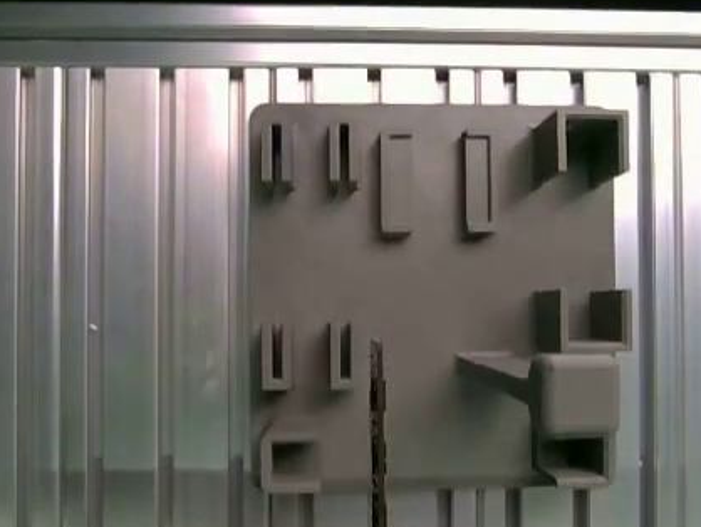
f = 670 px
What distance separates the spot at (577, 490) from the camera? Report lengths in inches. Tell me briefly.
14.9 inches or so.
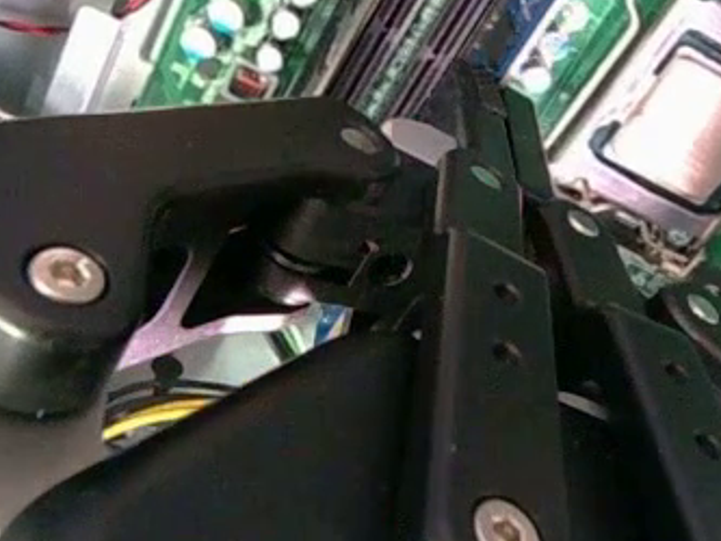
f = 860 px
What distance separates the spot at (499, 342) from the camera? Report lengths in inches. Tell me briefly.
3.4 inches or so.
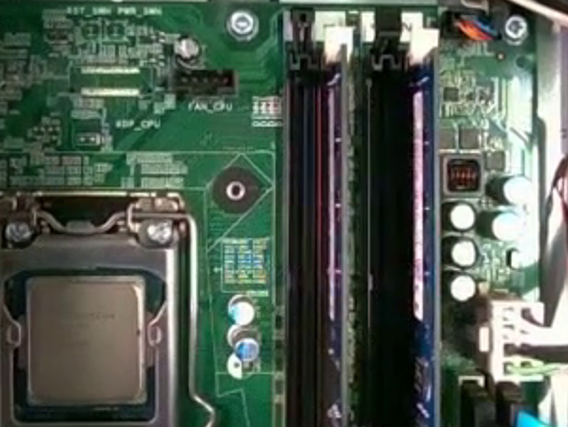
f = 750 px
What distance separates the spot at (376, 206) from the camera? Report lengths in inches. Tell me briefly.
7.5 inches or so.
